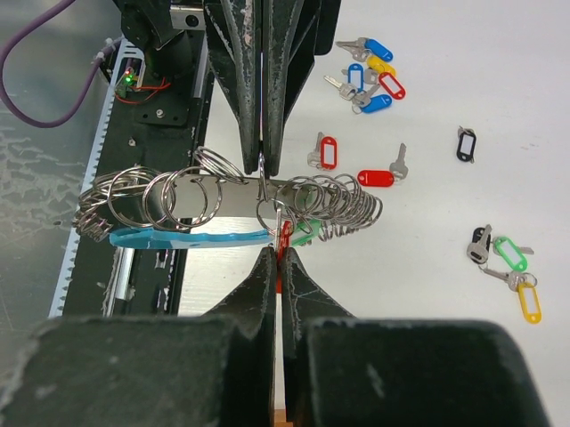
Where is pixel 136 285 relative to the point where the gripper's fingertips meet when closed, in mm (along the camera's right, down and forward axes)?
(-169, 65, 250)

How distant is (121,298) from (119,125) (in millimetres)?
225

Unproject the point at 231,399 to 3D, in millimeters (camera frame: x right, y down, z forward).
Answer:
(-5, 18, 34)

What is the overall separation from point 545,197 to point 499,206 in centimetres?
7.0

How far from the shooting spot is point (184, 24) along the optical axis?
0.552 ft

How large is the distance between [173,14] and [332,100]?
13.94 inches

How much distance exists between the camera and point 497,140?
1.600 ft

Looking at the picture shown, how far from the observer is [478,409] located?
30 millimetres

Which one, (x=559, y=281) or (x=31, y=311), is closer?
(x=31, y=311)

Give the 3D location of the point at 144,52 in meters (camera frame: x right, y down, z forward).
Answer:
(-0.171, -0.199, 0.421)

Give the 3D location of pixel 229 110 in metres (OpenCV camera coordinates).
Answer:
(-0.077, -0.143, 0.479)

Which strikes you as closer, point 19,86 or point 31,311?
point 31,311

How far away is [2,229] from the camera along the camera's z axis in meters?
0.41

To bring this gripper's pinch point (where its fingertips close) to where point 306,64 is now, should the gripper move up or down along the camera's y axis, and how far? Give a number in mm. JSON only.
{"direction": "up", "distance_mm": 88}

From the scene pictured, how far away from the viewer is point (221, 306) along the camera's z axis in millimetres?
86

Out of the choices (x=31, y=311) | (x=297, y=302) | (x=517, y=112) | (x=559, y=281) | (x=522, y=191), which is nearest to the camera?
(x=297, y=302)

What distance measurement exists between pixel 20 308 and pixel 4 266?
0.05 m

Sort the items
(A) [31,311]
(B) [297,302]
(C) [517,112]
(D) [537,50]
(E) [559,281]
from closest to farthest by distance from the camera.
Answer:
(B) [297,302], (A) [31,311], (E) [559,281], (C) [517,112], (D) [537,50]

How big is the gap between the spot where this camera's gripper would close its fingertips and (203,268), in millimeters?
282

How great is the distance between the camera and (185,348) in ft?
0.11

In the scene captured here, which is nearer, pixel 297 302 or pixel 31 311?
pixel 297 302

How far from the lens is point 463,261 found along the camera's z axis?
0.43 m

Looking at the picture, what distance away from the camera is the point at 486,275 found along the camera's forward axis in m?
0.43

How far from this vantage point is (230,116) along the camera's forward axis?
477mm

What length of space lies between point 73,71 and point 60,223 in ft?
0.73

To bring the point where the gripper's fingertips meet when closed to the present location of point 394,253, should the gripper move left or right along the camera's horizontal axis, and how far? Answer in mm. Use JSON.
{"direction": "right", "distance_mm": 137}

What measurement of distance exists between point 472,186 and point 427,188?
64mm
